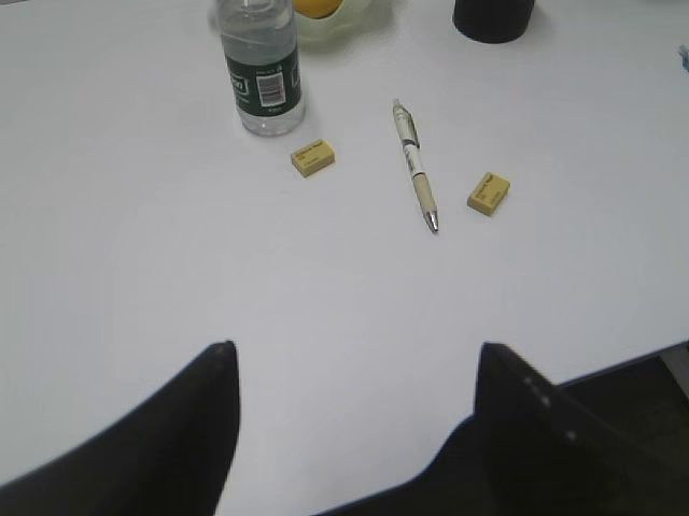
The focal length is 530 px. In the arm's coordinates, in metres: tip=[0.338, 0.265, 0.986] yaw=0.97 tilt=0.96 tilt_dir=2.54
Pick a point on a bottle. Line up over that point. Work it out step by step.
Bottle: at (256, 27)
Spot straight below the gripper: (348, 510)
Gap right in the picture ≈ -0.068 m
Gap up in the picture ≈ 0.300 m
Picture right, in the arm's axes = (cos(yaw), sin(yaw)) = (cos(0.97), sin(0.97)) = (0.565, 0.825)
Picture up, in the arm's axes = (-sin(yaw), cos(yaw)) = (-0.825, 0.565)
Move = gap right × picture right + gap up × picture up = -0.068 × (0.565, 0.825) + 0.300 × (-0.825, 0.565) = (-0.286, 0.113) m
Target = tip + move = (0.338, 0.265) + (-0.286, 0.113) = (0.052, 0.378) m
Length of the move = √((-0.286)² + 0.113²) = 0.308 m
Lined up before moving (within 0.02 m)? 0.308 ≥ 0.02, so no
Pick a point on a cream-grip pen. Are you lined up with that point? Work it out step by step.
Cream-grip pen: at (403, 117)
Spot straight below the gripper: (348, 510)
Gap right in the picture ≈ 0.047 m
Gap up in the picture ≈ 0.310 m
Picture right, in the arm's axes = (cos(yaw), sin(yaw)) = (cos(0.97), sin(0.97)) = (0.565, 0.825)
Picture up, in the arm's axes = (-sin(yaw), cos(yaw)) = (-0.825, 0.565)
Move = gap right × picture right + gap up × picture up = 0.047 × (0.565, 0.825) + 0.310 × (-0.825, 0.565) = (-0.229, 0.214) m
Target = tip + move = (0.338, 0.265) + (-0.229, 0.214) = (0.109, 0.479) m
Length of the move = √((-0.229)² + 0.214²) = 0.313 m
Lined up (within 0.02 m)? 0.313 ≥ 0.02, so no
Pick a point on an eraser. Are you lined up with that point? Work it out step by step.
Eraser: at (489, 194)
Spot straight below the gripper: (348, 510)
Gap right in the picture ≈ 0.110 m
Gap up in the picture ≈ 0.221 m
Picture right, in the arm's axes = (cos(yaw), sin(yaw)) = (cos(0.97), sin(0.97)) = (0.565, 0.825)
Picture up, in the arm's axes = (-sin(yaw), cos(yaw)) = (-0.825, 0.565)
Move = gap right × picture right + gap up × picture up = 0.110 × (0.565, 0.825) + 0.221 × (-0.825, 0.565) = (-0.120, 0.216) m
Target = tip + move = (0.338, 0.265) + (-0.120, 0.216) = (0.218, 0.481) m
Length of the move = √((-0.120)² + 0.216²) = 0.247 m
Lined up (within 0.02 m)? 0.247 ≥ 0.02, so no
